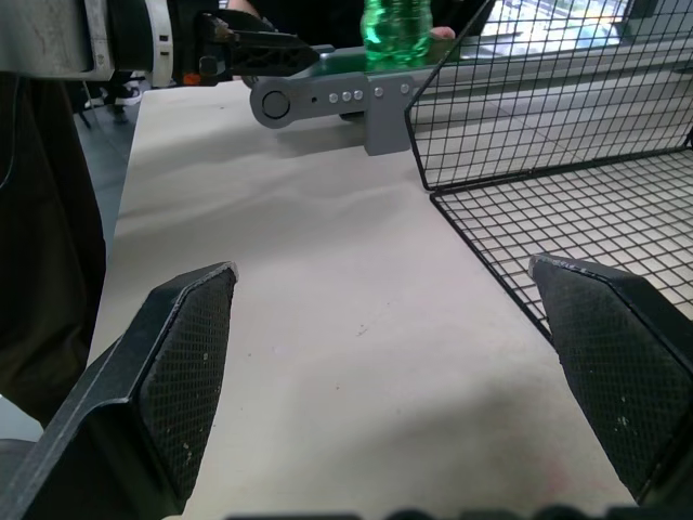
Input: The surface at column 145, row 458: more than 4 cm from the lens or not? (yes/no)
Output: Yes.
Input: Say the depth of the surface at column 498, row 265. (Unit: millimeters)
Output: I'd estimate 259 mm.
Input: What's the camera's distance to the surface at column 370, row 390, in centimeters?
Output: Estimated at 19.1 cm.
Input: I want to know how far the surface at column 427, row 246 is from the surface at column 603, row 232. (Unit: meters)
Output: It's about 0.117 m.
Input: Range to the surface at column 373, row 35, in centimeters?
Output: Depth: 37.4 cm.
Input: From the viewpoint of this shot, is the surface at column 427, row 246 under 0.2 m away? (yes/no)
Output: No.
